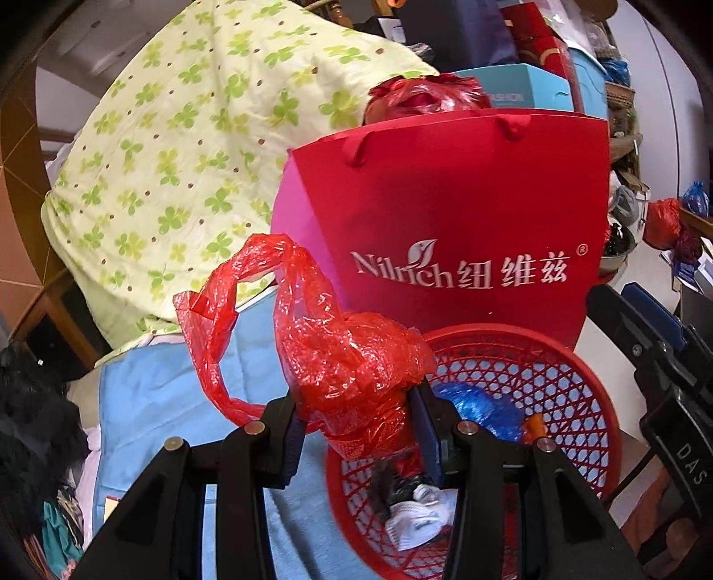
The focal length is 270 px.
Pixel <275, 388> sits 0.45 m from the camera.
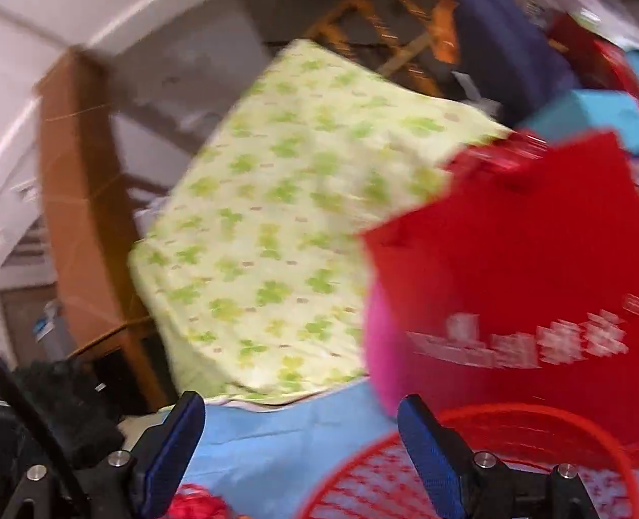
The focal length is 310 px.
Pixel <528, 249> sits 0.21 m from the camera.
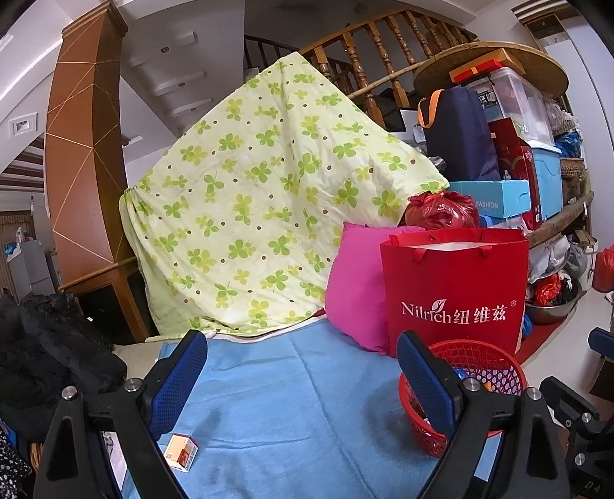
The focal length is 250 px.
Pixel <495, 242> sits 0.46 m from the camera.
